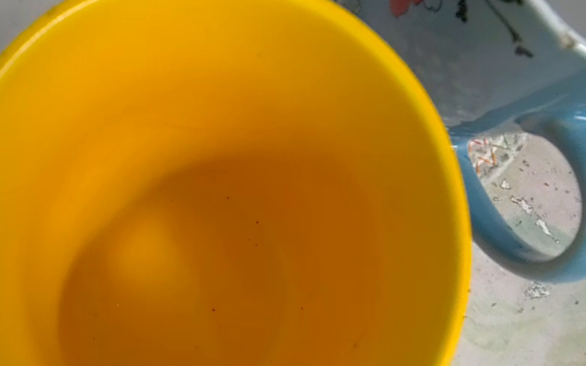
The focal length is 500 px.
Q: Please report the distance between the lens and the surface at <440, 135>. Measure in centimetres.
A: 8.0 centimetres.
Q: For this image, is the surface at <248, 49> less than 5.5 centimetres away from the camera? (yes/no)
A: No
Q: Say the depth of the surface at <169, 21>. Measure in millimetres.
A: Looks like 82 millimetres.
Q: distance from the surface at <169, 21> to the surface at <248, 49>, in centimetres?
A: Estimated: 1.5 centimetres.
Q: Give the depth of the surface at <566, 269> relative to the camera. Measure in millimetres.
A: The surface at <566, 269> sits about 137 millimetres away.
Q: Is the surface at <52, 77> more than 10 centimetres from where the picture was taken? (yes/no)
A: No
